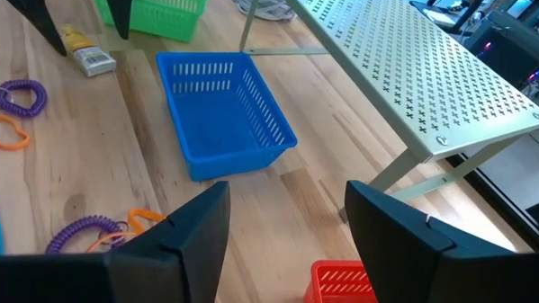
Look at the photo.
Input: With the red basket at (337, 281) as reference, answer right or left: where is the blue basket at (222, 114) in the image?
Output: Left.
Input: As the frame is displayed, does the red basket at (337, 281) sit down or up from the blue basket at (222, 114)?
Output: Down.
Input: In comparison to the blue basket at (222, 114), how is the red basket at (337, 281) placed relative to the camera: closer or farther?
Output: Closer.
